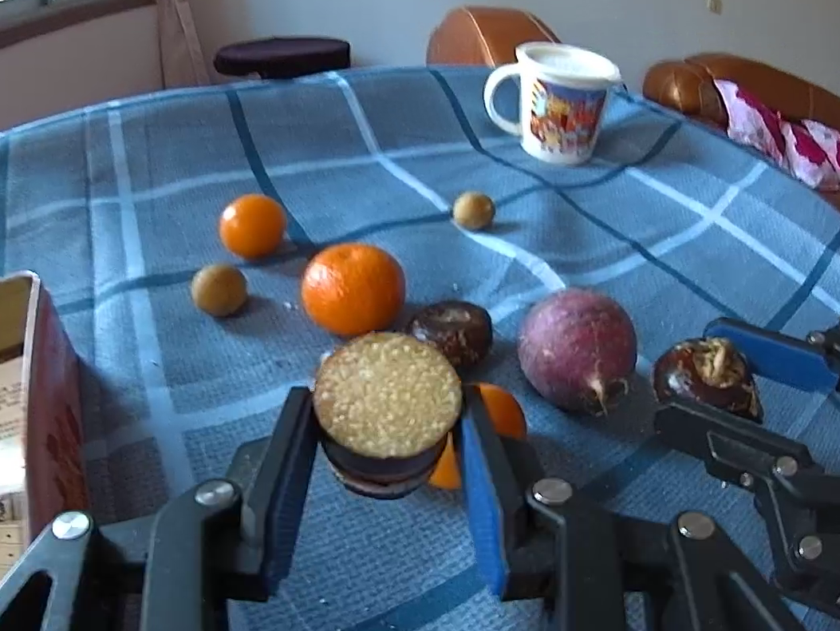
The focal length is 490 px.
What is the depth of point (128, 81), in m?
1.787
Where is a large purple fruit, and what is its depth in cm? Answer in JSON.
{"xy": [577, 349], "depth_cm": 17.0}
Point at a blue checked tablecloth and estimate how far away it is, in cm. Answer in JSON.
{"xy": [159, 209], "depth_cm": 30.7}
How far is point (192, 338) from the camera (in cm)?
22.1
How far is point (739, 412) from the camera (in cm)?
12.2
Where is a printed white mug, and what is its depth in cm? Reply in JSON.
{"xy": [561, 113], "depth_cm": 39.3}
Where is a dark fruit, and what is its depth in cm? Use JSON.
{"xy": [451, 333], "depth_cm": 20.0}
